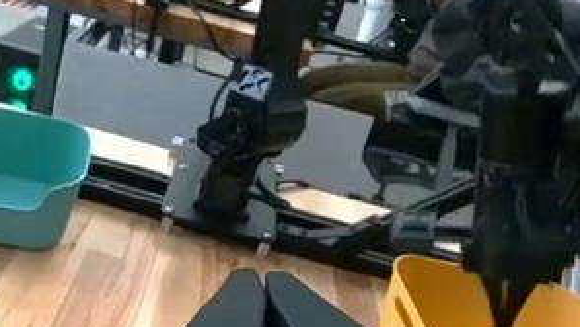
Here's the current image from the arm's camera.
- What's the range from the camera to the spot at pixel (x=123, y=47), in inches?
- 64.0 in, roughly.
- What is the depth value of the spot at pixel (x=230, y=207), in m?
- About 0.684 m from the camera.
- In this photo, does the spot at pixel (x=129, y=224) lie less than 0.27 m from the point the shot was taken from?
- no
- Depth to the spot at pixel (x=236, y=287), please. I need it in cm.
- It's roughly 9.4 cm from the lens.
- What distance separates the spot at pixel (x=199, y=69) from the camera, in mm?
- Approximately 1670 mm.
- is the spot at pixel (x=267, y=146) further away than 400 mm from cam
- yes
